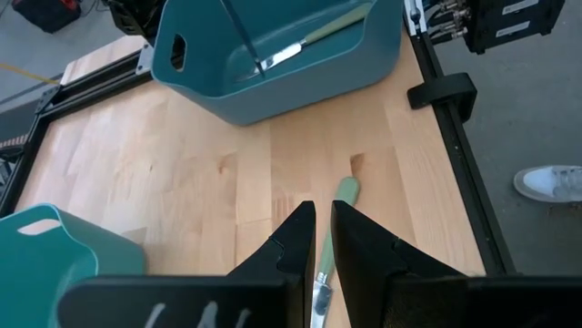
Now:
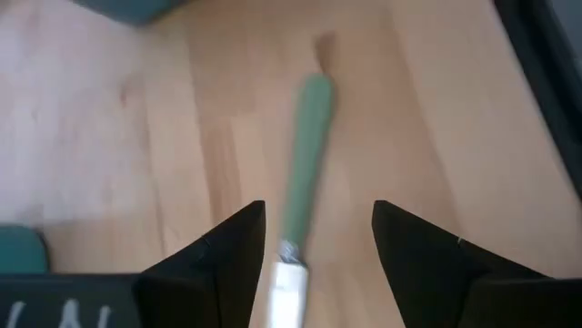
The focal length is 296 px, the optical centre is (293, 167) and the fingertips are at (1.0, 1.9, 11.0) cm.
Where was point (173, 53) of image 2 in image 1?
[260, 146]
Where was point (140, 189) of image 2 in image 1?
[224, 228]
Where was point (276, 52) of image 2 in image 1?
[327, 159]
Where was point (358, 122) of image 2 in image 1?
[371, 208]
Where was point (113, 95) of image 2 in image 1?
[213, 166]
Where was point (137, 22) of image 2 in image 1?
[240, 125]
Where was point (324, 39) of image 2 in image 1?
[356, 158]
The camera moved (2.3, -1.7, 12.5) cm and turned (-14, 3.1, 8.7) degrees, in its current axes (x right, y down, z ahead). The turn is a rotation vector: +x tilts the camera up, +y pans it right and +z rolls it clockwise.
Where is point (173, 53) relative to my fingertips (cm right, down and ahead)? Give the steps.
Same point in image 1: (260, 146)
Lens distortion: small
Without the rotation = (260, 146) rotated by (14, -3.1, -8.7) degrees = (233, 77)
Parallax in x = 233 − 173 = 60 px
Pixels from centre = 233 − 293 = -60 px
Depth = (focal length × move right − pixels from centre × move ahead) / parallax = (296 × 2.3 − (-60) × 12.5) / 60 = (680.8 − (-750)) / 60 = 1430.8 / 60 = 23.8 cm
Right of the camera = (x − centre x) × depth / focal length = (173 − 293) × 23.8 / 296 = -9.6 cm
Down from the camera = (y − centre y) × depth / focal length = (53 − 167) × 23.8 / 296 = -9.2 cm
From the fingertips = (right, down, depth) − fingertips = (-9.6, -9.2, 23.8) − (1.0, 1.9, 11.0) = (-10.6, -11.1, 12.8) cm
Between the fingers? no
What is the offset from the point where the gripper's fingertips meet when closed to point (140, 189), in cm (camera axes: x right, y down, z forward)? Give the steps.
Same point in image 1: (224, 228)
Lens distortion: small
Without the rotation = (224, 228) rotated by (14, -3.1, -8.7) degrees = (213, 166)
Parallax in x = 213 − 140 = 73 px
Pixels from centre = 213 − 293 = -80 px
Depth = (focal length × move right − pixels from centre × move ahead) / parallax = (296 × 2.3 − (-80) × 12.5) / 73 = (680.8 − (-1000)) / 73 = 1680.8 / 73 = 23.0 cm
Right of the camera = (x − centre x) × depth / focal length = (140 − 293) × 23.0 / 296 = -11.9 cm
Down from the camera = (y − centre y) × depth / focal length = (189 − 167) × 23.0 / 296 = 1.7 cm
From the fingertips = (right, down, depth) − fingertips = (-11.9, 1.7, 23.0) − (1.0, 1.9, 11.0) = (-12.9, -0.2, 12.0) cm
Between the fingers? no
